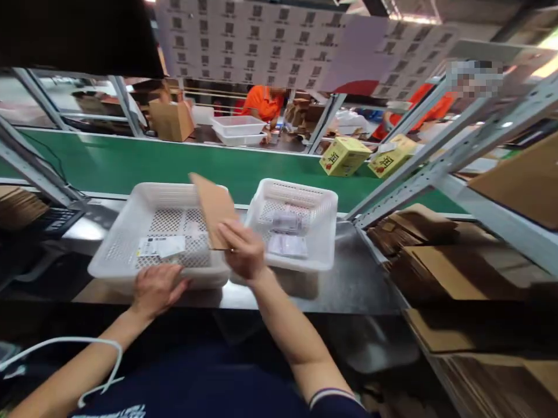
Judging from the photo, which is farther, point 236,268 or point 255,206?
point 255,206

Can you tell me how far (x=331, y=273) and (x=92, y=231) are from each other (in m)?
1.094

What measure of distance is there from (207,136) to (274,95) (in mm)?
1419

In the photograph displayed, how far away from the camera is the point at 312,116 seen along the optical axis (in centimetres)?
197.2

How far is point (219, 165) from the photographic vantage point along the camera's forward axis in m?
1.765

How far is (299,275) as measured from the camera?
0.809 meters

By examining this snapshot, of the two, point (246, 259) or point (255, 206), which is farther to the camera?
point (255, 206)

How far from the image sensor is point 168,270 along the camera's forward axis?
0.343 m

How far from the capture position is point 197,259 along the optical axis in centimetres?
51.9

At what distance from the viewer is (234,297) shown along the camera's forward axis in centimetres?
64.0

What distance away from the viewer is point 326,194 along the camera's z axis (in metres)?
0.793

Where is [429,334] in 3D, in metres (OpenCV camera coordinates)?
(0.464, 0.529, 0.698)

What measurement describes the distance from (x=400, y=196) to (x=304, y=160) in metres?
0.900

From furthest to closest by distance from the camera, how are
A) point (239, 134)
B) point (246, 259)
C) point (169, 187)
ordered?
point (239, 134)
point (169, 187)
point (246, 259)

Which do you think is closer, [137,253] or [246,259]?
[246,259]

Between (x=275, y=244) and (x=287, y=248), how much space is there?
0.046m

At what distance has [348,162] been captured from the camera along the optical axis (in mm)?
1341

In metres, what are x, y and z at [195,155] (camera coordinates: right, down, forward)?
(-0.798, -0.675, 1.626)

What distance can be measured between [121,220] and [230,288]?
18.76 inches

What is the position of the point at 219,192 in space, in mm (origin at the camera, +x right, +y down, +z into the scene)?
(-130, -47, 379)

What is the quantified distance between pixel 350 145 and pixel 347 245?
875mm

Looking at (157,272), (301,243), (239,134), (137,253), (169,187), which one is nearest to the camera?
(157,272)

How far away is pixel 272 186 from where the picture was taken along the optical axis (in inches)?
30.42
